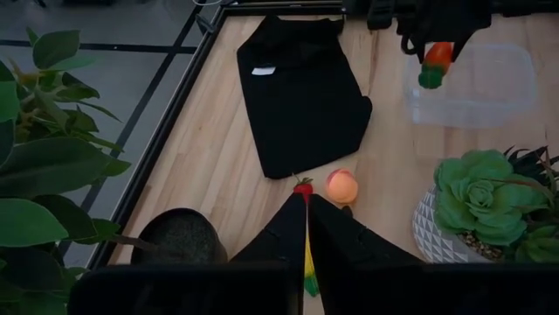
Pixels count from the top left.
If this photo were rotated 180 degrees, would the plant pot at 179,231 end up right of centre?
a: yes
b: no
a: yes
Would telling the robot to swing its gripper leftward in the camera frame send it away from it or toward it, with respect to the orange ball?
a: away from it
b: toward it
a: away from it
